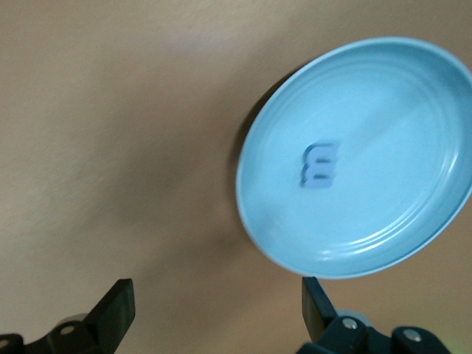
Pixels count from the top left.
the blue plate depth estimate	10 in
the blue letter width (real)	1 in
